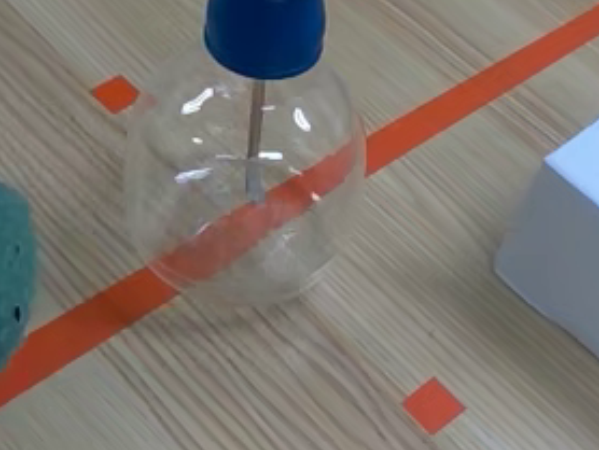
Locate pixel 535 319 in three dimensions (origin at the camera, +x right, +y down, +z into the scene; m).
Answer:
(0.108, 0.044, 0.379)

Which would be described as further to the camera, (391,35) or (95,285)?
(391,35)

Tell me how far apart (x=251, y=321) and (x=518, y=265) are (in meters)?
0.121

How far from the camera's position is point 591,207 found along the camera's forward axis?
325mm

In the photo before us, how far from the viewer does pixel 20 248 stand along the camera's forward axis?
115 millimetres

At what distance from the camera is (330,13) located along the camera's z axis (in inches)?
19.47

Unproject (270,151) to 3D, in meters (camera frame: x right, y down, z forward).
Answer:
(-0.009, -0.026, 0.305)

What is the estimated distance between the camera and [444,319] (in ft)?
1.227

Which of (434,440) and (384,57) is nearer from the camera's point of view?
(434,440)

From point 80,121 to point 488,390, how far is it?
0.228 meters

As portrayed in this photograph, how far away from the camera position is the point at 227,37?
28.4 centimetres

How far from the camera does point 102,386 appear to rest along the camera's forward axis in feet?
1.117

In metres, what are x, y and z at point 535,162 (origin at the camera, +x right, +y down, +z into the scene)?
(0.126, -0.033, 0.441)

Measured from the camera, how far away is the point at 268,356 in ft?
1.164

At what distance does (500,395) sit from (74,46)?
0.904ft

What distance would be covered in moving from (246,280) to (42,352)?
0.082 metres

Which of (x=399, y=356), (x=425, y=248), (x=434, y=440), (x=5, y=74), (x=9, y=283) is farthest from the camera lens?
(x=5, y=74)

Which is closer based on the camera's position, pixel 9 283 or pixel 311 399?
pixel 9 283

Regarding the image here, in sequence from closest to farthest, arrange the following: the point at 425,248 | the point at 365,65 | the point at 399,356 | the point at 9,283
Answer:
the point at 9,283
the point at 399,356
the point at 425,248
the point at 365,65

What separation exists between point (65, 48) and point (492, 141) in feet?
0.736

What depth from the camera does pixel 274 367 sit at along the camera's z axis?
0.352 m

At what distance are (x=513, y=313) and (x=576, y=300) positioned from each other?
32 mm

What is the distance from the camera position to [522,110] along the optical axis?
0.464 metres
